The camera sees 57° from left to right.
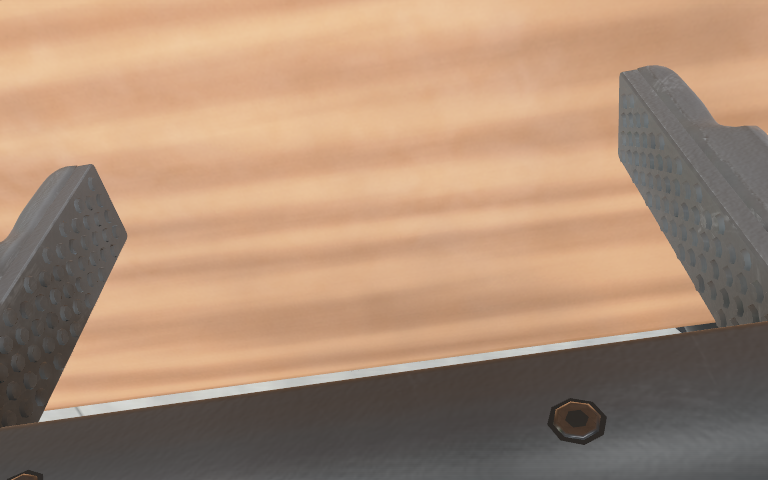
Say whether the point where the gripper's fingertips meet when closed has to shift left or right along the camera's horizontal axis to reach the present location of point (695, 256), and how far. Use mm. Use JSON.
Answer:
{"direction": "right", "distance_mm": 56}

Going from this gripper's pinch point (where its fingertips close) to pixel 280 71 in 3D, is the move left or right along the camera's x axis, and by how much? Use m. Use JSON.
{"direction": "left", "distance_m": 0.057}

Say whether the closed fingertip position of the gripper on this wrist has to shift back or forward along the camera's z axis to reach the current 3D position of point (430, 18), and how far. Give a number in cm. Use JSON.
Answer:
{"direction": "forward", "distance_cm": 25.7}

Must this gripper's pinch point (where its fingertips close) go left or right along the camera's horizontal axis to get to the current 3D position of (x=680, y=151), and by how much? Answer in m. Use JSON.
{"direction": "right", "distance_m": 0.054}

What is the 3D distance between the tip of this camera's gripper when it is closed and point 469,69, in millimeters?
295

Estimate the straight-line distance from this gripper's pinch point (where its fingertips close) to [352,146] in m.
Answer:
0.310

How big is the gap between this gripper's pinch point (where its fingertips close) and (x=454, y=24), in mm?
285

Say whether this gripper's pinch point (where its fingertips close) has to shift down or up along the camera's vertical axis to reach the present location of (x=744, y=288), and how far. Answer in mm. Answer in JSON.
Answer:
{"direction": "down", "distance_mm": 24}

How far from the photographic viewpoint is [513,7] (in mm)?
406

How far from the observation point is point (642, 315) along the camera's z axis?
549 mm

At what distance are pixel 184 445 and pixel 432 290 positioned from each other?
1.543 feet

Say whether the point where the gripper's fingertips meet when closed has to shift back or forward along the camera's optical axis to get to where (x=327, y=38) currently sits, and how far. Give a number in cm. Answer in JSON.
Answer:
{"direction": "forward", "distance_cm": 26.3}

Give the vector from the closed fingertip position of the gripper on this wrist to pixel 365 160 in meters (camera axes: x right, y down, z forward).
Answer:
(-0.006, -0.035, 0.312)

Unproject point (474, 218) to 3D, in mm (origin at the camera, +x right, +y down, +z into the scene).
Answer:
(64, -15, 493)

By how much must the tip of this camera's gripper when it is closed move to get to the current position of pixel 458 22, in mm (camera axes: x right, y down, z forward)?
(49, -110, 259)

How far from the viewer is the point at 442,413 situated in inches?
2.46

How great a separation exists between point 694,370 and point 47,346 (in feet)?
0.347

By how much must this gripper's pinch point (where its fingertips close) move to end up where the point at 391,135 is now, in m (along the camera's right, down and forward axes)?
(0.011, -0.050, 0.302)

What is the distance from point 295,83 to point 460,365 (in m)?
0.385

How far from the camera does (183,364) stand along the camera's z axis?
57.5 centimetres
